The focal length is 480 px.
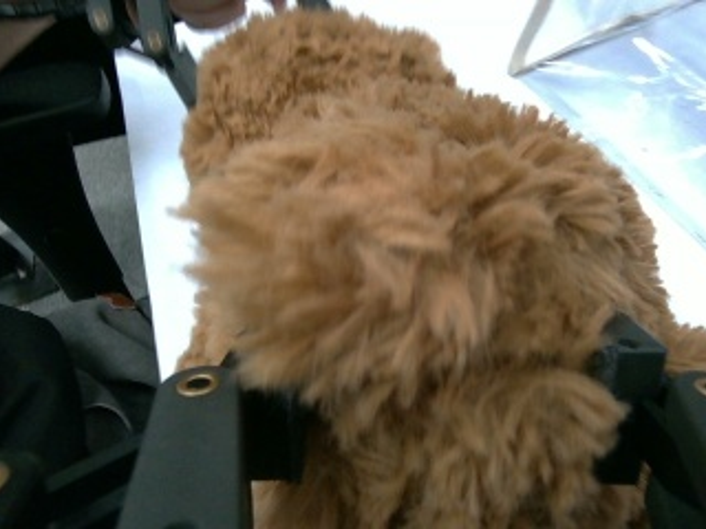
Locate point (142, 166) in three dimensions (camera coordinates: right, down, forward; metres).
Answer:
(-0.167, -0.078, 0.391)

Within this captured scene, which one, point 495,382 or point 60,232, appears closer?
point 495,382

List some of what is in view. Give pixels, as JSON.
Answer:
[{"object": "fur", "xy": [409, 199]}]

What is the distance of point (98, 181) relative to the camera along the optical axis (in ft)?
5.062

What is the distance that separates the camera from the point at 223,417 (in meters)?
0.064

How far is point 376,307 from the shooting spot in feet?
0.228

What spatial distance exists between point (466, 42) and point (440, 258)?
39.4 cm

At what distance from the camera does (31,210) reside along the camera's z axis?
0.474 m

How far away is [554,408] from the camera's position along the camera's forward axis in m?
0.069

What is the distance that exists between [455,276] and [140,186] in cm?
35.9

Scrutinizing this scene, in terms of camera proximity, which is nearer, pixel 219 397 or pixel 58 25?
pixel 219 397

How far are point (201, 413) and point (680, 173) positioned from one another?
315 mm

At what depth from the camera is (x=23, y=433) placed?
293 millimetres

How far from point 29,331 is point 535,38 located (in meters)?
0.415

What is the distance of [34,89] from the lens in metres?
0.420

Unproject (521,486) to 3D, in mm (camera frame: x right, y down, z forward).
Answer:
(24, 31, 66)

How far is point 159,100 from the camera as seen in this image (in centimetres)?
44.6

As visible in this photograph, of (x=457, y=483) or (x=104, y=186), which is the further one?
(x=104, y=186)
